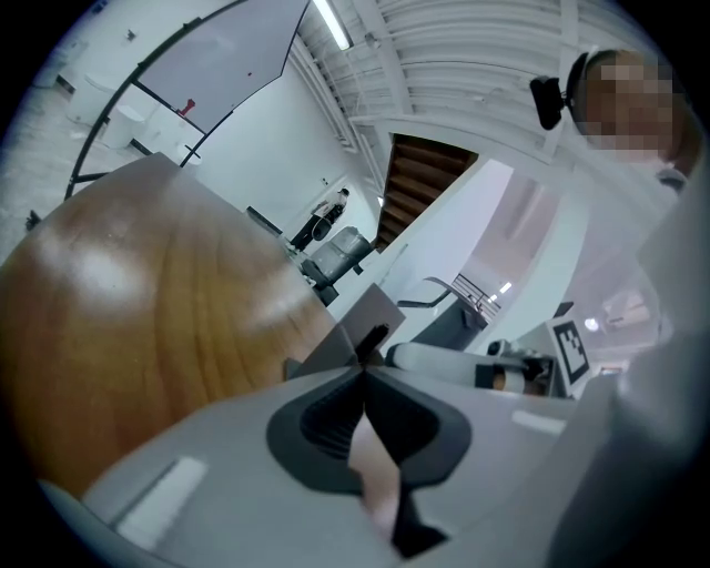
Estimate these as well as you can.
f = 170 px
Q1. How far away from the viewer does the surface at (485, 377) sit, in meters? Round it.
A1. 0.09 meters

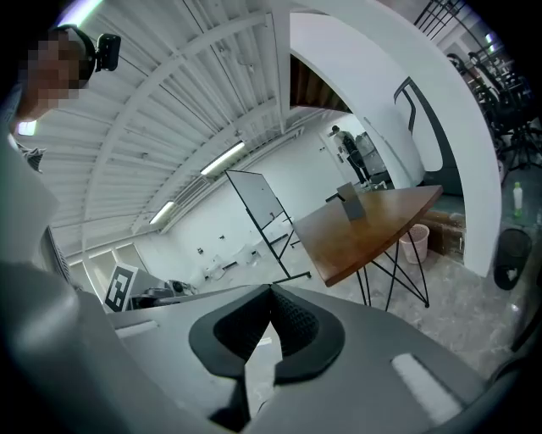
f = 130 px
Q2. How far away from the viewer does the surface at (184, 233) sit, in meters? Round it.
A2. 4.27 meters

